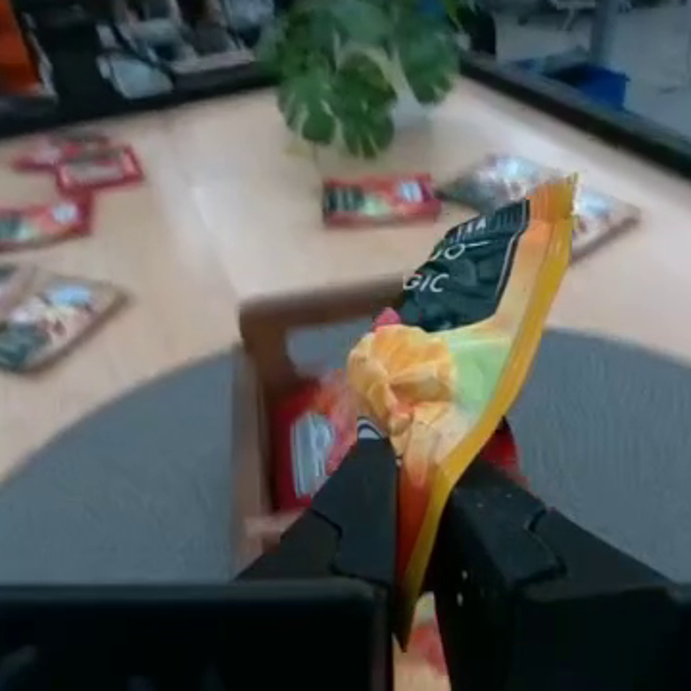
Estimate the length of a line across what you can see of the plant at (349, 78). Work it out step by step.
Actual size: about 12.4 cm
Edge pixels: (281, 78), (452, 78)
Size in pixels = 452 - 281 = 171 px
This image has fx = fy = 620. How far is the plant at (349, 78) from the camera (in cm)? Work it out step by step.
Distance = focal length * actual size / size in pixels = 620 * 12.4 / 171 = 45.0 cm
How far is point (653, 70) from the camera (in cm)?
321.2
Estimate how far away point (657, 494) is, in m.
0.21
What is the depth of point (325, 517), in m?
0.07
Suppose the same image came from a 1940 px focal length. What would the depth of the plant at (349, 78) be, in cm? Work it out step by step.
Distance = focal length * actual size / size in pixels = 1940 * 12.4 / 171 = 140.7 cm
